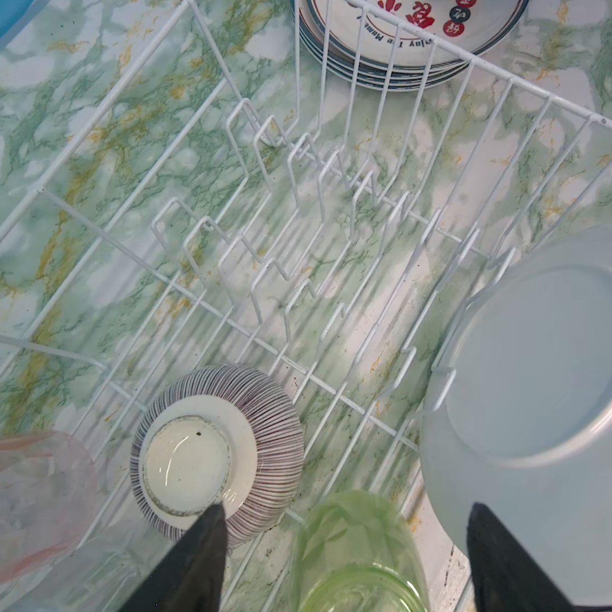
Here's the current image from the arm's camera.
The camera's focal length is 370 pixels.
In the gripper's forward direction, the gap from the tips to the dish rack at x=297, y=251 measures 0.249 m.
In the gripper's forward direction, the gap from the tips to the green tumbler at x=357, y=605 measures 0.031 m.
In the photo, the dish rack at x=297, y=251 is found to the left of the gripper.
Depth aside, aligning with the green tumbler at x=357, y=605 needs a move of 0.006 m right and 0.096 m down.
